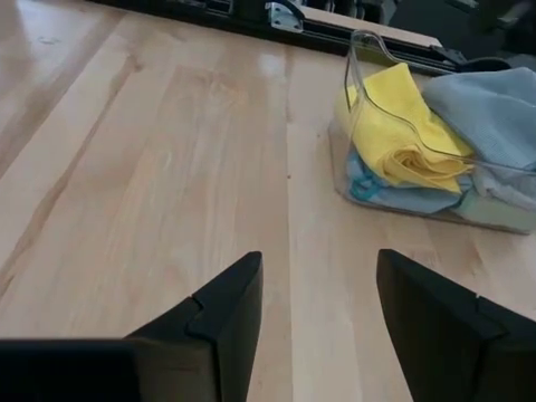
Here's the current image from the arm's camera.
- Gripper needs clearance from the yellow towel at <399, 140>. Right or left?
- Left
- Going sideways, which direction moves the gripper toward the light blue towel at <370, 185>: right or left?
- Right
